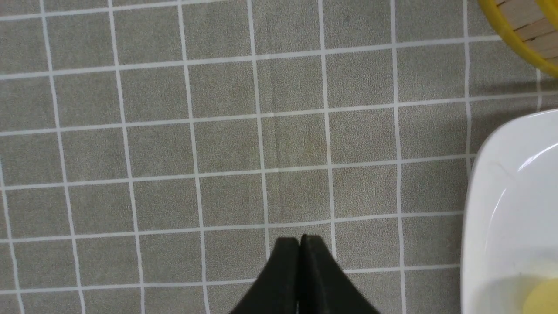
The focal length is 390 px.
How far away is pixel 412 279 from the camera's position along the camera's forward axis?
0.947 ft

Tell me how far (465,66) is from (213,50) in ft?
0.571

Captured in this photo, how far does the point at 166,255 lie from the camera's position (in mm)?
294

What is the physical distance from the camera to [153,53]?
0.278 metres

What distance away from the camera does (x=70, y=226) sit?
0.969 feet

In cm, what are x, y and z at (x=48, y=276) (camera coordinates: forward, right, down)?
(30.0, -17.7, 8.7)

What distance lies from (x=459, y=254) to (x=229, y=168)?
6.98 inches

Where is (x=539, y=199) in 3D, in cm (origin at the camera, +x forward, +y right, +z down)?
(27.4, 17.9, 2.6)

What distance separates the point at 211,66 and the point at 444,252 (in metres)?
0.214

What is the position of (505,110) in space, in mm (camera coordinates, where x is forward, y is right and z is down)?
(273, 154, -35)

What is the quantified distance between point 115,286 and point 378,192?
0.209 m

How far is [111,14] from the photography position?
10.88 inches

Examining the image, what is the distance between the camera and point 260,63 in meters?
0.276

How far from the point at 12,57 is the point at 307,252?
11.26 inches

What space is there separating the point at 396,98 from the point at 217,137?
5.08 inches

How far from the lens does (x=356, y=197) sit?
283 millimetres

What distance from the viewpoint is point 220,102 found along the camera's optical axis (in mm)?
280

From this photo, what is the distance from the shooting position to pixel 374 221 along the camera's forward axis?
0.285 meters

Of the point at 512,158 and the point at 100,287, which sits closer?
the point at 512,158
